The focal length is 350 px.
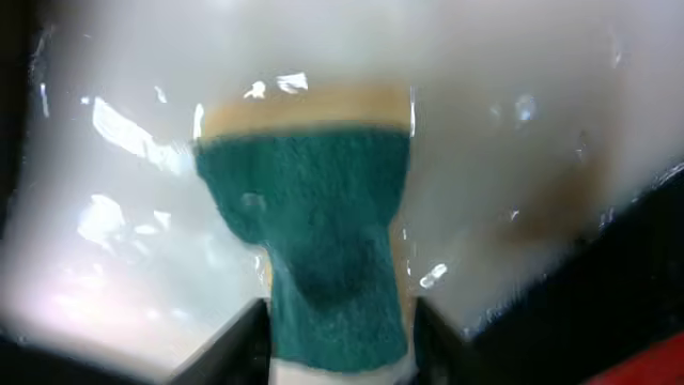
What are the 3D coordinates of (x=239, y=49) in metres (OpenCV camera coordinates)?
(-0.029, -0.040, 0.097)

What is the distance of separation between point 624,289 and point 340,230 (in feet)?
0.293

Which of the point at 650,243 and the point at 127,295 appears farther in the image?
the point at 127,295

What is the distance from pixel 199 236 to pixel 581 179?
0.438 feet

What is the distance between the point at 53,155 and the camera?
115mm

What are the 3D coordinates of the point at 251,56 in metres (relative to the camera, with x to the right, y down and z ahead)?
(-0.026, -0.039, 0.097)

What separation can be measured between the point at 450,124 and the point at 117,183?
0.113 metres

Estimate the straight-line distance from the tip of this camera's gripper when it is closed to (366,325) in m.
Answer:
0.018

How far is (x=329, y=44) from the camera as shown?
0.311 ft

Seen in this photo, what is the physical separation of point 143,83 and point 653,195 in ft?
0.525

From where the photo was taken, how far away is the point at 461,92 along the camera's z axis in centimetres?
10.0

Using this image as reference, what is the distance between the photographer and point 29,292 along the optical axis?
14.7 centimetres

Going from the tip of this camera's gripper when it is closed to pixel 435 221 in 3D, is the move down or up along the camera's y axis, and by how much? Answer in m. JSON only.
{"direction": "up", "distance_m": 0.024}

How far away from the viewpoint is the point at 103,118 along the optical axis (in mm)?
108

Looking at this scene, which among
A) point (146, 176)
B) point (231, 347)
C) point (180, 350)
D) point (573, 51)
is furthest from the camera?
point (180, 350)

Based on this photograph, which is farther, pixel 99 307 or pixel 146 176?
pixel 99 307

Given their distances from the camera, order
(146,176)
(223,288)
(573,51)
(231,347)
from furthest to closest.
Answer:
1. (223,288)
2. (146,176)
3. (573,51)
4. (231,347)

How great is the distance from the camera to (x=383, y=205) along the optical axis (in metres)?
0.101

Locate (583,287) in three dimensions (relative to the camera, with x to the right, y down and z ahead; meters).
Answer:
(0.080, 0.031, 0.114)

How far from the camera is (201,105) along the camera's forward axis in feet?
0.344

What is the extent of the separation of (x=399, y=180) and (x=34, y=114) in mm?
116

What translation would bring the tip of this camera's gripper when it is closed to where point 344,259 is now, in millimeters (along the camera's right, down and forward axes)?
(1, -14, 6)

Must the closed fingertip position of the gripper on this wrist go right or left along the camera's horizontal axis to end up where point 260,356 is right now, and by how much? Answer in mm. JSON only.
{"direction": "left", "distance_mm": 18}

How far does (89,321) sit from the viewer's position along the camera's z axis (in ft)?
0.510

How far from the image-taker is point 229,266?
0.136 metres

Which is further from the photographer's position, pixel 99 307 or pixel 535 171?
pixel 99 307

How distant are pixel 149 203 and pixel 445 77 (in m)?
0.108
